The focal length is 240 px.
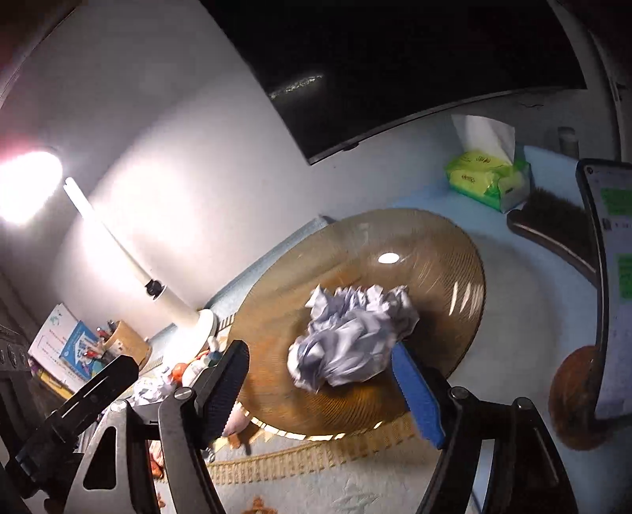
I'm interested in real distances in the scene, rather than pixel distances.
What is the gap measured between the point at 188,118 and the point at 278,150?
0.179 metres

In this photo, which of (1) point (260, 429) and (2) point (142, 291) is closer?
(1) point (260, 429)

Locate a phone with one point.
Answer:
(616, 277)

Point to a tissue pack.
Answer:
(487, 177)

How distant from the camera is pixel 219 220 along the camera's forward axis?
16.70 inches

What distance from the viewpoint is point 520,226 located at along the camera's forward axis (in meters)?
0.230

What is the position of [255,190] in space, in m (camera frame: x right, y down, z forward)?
(-0.114, -0.160, 0.407)

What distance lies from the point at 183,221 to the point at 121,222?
0.156 meters

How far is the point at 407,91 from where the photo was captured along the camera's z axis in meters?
0.245

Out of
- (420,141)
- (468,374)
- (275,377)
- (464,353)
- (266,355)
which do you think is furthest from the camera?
(420,141)

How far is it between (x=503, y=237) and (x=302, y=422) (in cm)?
32.7

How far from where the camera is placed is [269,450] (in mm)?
210

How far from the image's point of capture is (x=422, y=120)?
14.41 inches

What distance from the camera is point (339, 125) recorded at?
27.1cm

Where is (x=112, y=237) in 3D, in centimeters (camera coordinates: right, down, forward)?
(-37.7, -7.8, 32.1)

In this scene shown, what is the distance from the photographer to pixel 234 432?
8.86 inches

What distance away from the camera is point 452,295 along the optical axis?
17.8 centimetres

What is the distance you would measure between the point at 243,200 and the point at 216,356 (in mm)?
272

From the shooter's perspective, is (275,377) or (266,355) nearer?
(275,377)
